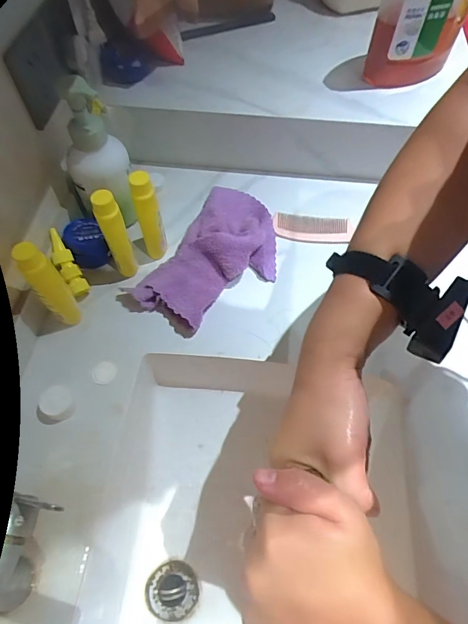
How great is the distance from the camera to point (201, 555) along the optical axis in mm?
527

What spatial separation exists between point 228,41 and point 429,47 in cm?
33.1

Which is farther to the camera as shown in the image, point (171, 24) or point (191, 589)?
point (171, 24)

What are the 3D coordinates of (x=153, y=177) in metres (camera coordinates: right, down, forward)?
(-0.131, -0.218, 0.658)

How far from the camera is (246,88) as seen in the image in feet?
2.093

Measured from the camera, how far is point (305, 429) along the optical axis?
1.034 ft

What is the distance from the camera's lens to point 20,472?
449 millimetres

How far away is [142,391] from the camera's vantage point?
560 millimetres

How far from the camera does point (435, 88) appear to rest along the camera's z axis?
641 millimetres

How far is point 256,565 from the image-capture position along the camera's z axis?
0.816 ft

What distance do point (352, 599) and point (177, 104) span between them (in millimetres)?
624

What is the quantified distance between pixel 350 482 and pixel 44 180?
20.29 inches

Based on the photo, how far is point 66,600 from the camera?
1.275 ft

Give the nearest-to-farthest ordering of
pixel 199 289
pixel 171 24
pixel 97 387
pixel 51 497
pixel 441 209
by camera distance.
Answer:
pixel 441 209, pixel 51 497, pixel 97 387, pixel 199 289, pixel 171 24

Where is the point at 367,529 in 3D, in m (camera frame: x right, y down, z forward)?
(0.083, 0.135, 0.252)

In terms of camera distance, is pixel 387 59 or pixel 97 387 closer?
pixel 97 387

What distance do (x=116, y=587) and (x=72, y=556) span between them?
0.138 meters

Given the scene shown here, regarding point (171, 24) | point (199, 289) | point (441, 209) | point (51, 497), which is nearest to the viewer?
point (441, 209)

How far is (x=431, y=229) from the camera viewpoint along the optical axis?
32.4 centimetres

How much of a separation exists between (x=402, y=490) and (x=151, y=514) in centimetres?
32.2

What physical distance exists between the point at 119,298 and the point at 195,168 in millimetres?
284

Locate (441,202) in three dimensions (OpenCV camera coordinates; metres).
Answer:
(0.162, -0.085, 0.318)
